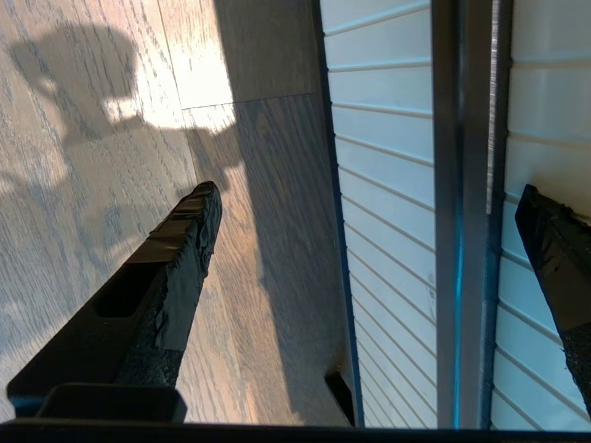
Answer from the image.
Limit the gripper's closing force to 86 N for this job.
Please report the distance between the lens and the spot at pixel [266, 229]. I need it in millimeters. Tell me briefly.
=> About 400 millimeters from the camera.
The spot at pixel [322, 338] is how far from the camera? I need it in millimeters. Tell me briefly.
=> 464 millimeters.
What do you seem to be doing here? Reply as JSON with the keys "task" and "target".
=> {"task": "positioning the open gripper near a panel", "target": "white grooved panels with a dark frame"}
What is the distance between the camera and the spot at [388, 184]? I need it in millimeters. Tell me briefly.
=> The spot at [388, 184] sits about 204 millimeters away.
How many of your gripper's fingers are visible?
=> Two fingers
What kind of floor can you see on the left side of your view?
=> It is a wood-plank floor, partly lit by sunlight.
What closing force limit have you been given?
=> 86 N
